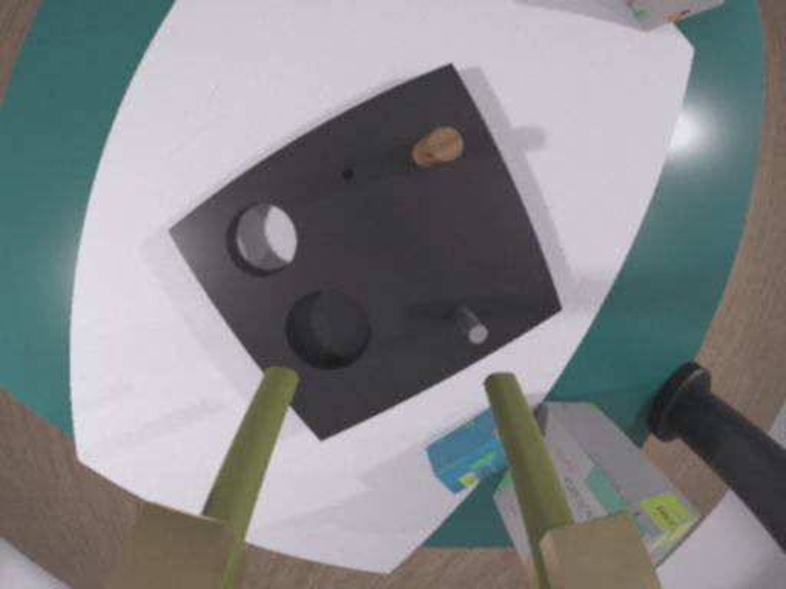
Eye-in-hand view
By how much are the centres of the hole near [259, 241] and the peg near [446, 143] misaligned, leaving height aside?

approximately 93 mm

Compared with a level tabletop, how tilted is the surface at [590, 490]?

approximately 90°

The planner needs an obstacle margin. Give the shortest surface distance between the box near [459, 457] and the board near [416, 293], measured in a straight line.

approximately 50 mm

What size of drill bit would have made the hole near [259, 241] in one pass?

approximately 38 mm

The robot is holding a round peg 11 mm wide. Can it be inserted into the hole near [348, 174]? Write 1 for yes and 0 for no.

0

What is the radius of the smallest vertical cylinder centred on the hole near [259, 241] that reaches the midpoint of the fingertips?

approximately 76 mm

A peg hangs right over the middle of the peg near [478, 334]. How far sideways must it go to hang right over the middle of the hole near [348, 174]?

approximately 95 mm

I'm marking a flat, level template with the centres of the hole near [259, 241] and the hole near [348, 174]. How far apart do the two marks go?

approximately 55 mm

